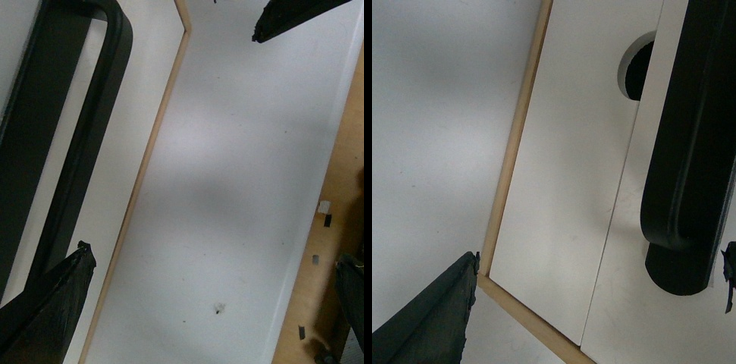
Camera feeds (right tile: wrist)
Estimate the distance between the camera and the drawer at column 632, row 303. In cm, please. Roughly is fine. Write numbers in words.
thirteen centimetres
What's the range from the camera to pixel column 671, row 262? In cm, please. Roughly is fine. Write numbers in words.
twelve centimetres
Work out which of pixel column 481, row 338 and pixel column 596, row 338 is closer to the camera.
pixel column 596, row 338
